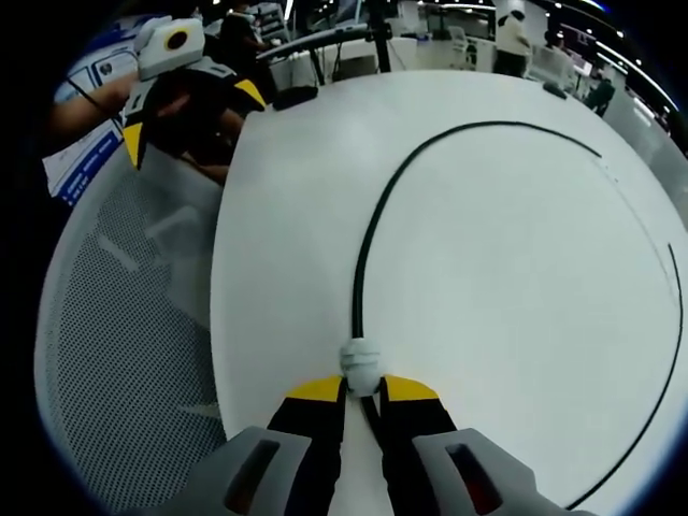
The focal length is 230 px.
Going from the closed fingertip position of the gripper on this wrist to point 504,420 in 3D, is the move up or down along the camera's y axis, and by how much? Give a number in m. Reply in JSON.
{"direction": "down", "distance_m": 0.034}

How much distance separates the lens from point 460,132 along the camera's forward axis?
233 millimetres

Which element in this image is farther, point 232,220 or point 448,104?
point 448,104

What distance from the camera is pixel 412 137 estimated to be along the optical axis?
0.239 meters

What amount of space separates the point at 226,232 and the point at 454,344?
231 millimetres

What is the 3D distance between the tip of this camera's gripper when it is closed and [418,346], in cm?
3.8

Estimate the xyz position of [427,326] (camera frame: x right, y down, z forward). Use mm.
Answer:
(46, 37, 136)

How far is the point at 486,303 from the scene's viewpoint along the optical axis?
0.441 feet

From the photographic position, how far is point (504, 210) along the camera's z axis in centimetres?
16.7

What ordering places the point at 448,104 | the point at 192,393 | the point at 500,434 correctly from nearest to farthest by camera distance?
the point at 500,434 < the point at 192,393 < the point at 448,104

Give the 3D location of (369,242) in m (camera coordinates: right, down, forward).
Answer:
(0.011, -0.018, 0.169)

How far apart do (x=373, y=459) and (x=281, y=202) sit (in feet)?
0.758

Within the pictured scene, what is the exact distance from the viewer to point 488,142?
0.219 m

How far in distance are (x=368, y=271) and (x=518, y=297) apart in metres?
0.113

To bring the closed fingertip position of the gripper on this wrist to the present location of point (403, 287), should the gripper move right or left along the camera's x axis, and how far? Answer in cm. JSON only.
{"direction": "right", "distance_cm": 2.9}

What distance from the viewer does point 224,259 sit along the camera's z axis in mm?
194

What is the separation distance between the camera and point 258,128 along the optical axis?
13.54 inches

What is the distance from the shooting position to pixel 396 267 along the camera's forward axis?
0.160 m

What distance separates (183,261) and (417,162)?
27.5cm

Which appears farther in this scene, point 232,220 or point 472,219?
point 232,220

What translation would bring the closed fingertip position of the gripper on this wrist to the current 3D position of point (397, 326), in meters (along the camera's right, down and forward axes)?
(0.023, -0.024, 0.014)

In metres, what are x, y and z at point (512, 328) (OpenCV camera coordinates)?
(0.106, 0.041, 0.122)

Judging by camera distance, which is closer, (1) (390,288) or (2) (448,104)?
(1) (390,288)

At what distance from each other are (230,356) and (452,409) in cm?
15.9

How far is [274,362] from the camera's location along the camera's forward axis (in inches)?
5.51

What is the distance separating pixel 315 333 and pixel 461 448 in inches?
4.61

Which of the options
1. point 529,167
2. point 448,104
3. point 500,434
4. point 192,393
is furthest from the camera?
point 448,104
